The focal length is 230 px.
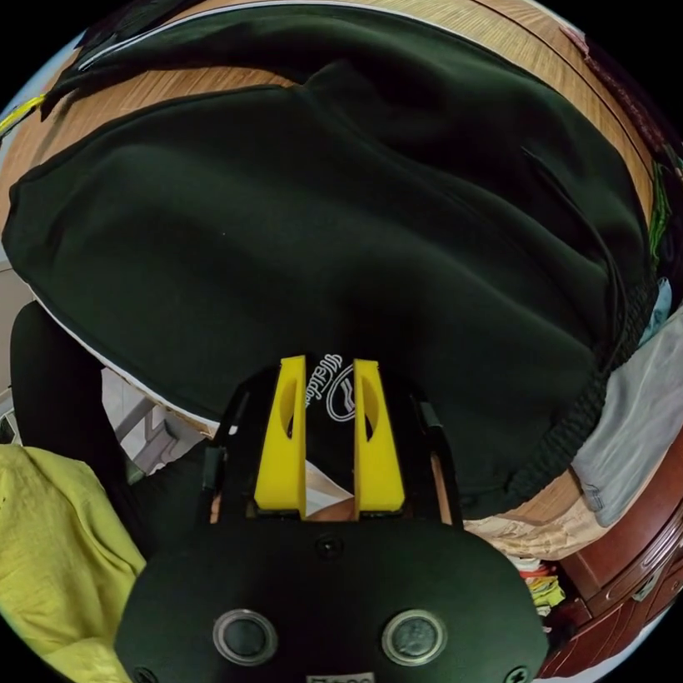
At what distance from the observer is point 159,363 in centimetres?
15.3

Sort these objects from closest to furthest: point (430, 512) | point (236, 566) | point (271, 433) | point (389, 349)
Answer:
point (236, 566), point (430, 512), point (271, 433), point (389, 349)

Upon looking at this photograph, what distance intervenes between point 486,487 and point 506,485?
2.0cm

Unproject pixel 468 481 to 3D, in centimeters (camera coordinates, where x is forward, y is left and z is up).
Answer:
(14.4, -10.1, -10.5)

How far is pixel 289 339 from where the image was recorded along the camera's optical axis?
131mm

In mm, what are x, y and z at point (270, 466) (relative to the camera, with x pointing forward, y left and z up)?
(63, 22, -39)

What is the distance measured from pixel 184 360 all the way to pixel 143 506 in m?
0.251

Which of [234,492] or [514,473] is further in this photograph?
[514,473]

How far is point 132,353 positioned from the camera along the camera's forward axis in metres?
0.153

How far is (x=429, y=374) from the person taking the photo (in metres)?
0.126

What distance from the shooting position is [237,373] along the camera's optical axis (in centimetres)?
14.5

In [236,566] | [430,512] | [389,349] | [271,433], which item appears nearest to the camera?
[236,566]

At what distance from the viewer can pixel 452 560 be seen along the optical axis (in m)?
0.034

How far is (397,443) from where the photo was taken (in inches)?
2.86

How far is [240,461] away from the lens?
6.4cm

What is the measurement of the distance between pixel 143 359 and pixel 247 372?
108 mm

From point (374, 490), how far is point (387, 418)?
0.029 m

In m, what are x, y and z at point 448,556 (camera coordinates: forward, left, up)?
(0.035, -0.026, -0.048)

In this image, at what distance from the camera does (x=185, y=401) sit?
0.524ft

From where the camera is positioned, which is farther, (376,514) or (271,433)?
(271,433)

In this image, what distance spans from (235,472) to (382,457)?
48mm

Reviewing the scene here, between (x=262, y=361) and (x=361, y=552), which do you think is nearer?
(x=361, y=552)

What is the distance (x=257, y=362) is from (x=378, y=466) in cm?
10.2
